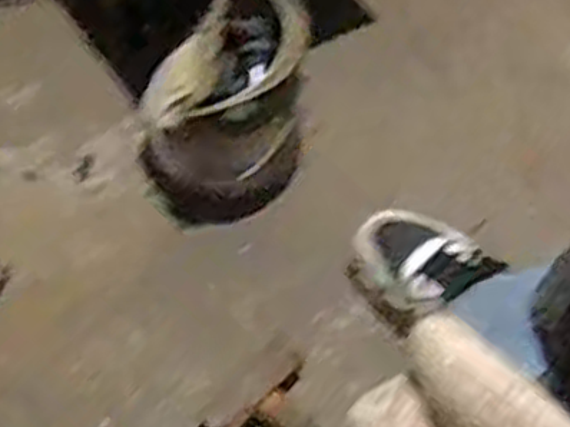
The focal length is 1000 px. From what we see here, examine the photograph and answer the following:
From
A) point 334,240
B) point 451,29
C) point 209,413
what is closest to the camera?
point 209,413

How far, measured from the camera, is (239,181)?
944 millimetres

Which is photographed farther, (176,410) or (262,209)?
(262,209)

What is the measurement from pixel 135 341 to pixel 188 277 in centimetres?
8.1

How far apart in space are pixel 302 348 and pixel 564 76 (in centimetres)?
41.1

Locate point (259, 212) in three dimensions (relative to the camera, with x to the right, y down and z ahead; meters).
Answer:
(-0.024, -0.001, 0.954)

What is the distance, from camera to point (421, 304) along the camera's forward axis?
0.850m

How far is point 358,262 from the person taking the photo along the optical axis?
0.915 meters

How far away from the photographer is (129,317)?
2.952ft

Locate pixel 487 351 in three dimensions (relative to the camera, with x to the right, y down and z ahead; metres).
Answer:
(0.056, 0.038, 0.275)

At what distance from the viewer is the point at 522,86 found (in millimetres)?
1045

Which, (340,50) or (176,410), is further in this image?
(340,50)

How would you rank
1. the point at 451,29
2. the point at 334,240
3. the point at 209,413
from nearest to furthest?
1. the point at 209,413
2. the point at 334,240
3. the point at 451,29

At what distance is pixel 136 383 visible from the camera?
861 mm

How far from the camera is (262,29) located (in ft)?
3.063

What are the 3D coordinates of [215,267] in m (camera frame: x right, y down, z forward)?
(-0.065, 0.050, 0.930)

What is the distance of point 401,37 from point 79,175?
376 millimetres

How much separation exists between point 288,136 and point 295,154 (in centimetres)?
3.4

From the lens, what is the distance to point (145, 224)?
95.2 cm

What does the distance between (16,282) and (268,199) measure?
0.814 feet

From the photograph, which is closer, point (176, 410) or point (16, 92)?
point (176, 410)

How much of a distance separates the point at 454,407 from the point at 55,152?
79.1 centimetres

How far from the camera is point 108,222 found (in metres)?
0.953
